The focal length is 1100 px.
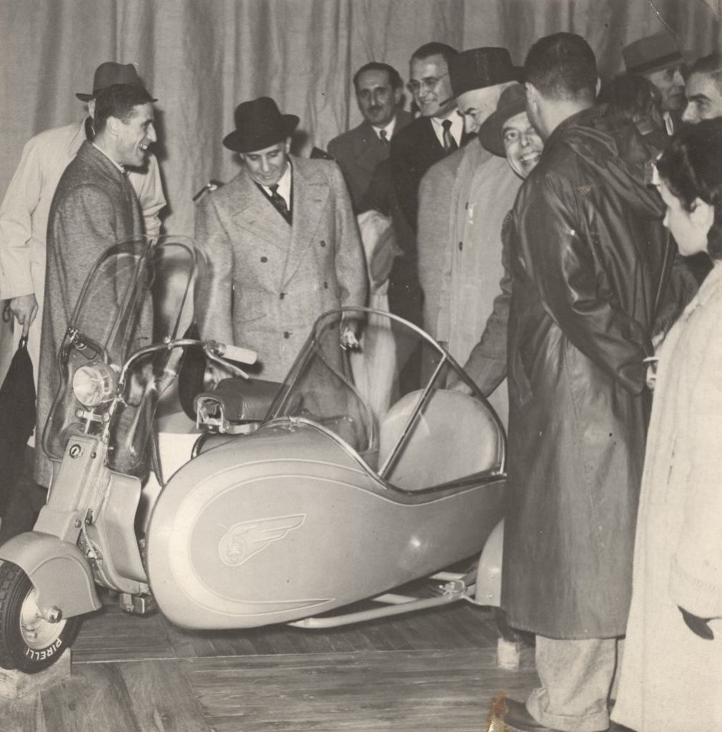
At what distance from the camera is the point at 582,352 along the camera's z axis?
2.42 m

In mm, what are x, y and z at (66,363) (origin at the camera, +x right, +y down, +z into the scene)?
(-770, -7, 2877)

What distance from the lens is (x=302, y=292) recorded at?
3.88 m

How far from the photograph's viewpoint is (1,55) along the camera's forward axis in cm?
431

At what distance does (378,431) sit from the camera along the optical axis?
9.39 ft

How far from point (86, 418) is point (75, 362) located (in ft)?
0.57

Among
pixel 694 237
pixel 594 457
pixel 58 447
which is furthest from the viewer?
pixel 58 447

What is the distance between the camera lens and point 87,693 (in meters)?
2.79

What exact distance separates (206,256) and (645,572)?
2.21 meters

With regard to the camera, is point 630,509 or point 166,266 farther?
point 166,266

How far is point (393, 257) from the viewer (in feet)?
14.2

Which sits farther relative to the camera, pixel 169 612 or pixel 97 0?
pixel 97 0

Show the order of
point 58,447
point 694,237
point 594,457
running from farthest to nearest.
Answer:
point 58,447 > point 594,457 > point 694,237

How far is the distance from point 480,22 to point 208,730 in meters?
3.32

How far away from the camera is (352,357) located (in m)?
2.86

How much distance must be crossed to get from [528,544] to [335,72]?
277cm

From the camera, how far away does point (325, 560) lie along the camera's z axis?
264cm

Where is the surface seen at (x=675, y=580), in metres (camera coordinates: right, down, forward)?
(0.50, 0.34, 1.75)

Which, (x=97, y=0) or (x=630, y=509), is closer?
(x=630, y=509)

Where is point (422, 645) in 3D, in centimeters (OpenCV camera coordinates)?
(18, 83, 326)

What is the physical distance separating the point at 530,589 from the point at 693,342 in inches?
34.4

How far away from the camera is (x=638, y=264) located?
8.20ft

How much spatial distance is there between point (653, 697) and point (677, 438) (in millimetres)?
476
